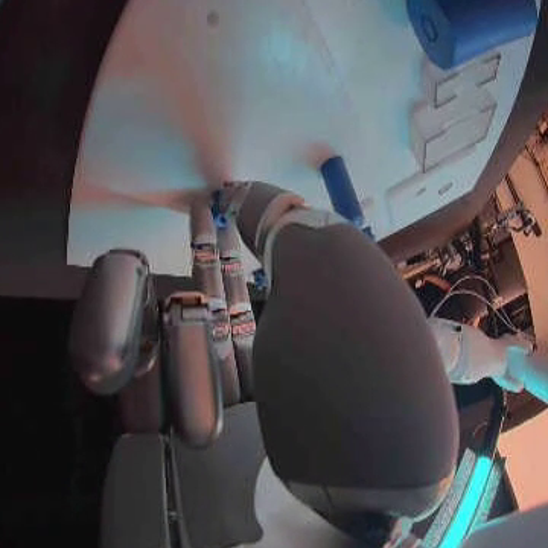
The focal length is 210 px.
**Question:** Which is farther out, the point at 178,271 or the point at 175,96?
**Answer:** point at 178,271

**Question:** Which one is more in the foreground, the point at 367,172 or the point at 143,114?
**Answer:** point at 143,114

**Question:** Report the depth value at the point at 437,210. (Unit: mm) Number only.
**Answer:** 289

